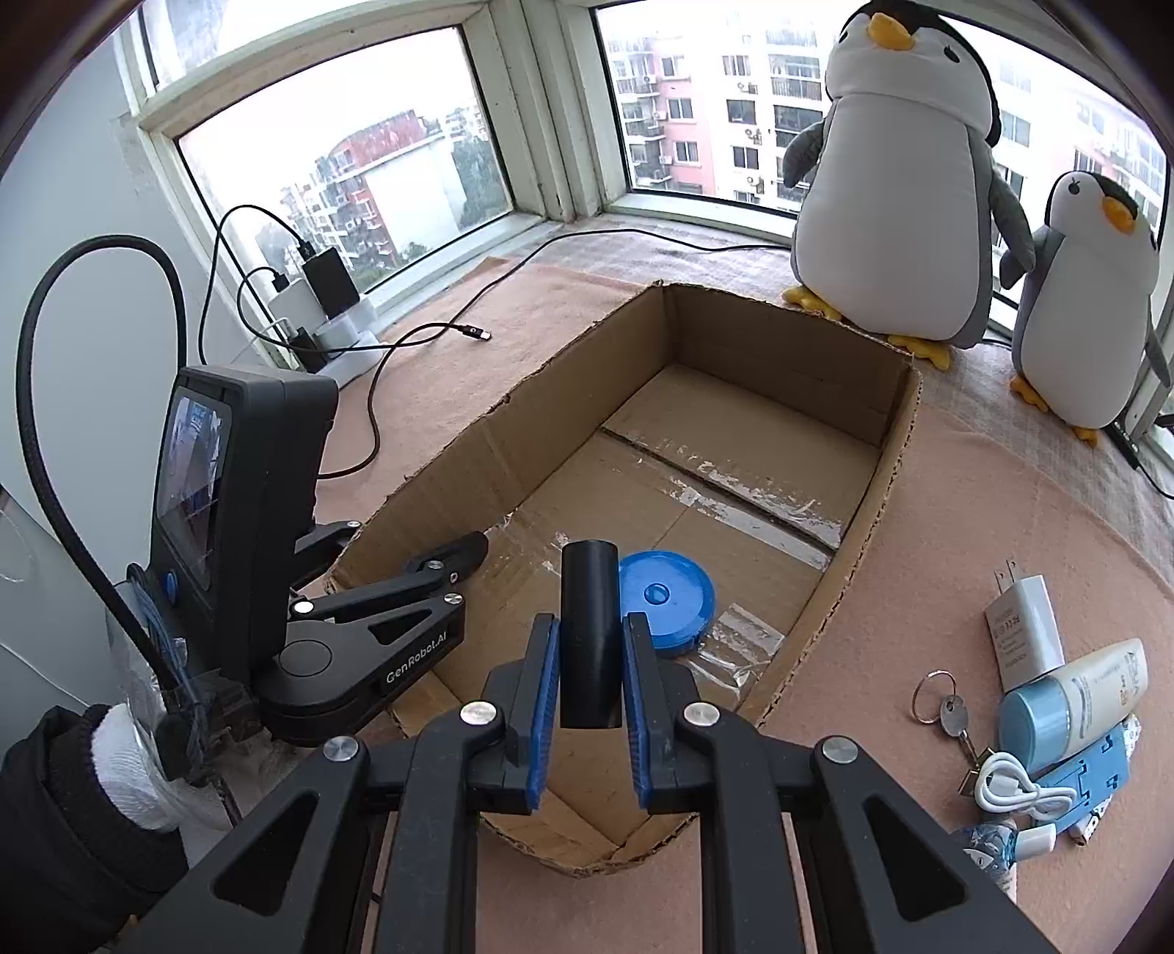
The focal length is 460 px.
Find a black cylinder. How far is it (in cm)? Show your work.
Location: (588, 621)
Edge pixels: (591, 540), (591, 728)
Size in pixels = 728 − 540 = 188 px
Real size ≈ 5.0 cm
Distance from the camera = focal length × real size ÷ size in pixels = 460 × 5.0 ÷ 188 = 12.2 cm
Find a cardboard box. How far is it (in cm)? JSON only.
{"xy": [731, 432], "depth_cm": 25.0}
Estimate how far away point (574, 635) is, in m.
0.114
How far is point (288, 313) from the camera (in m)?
0.328
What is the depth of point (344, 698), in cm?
10.6
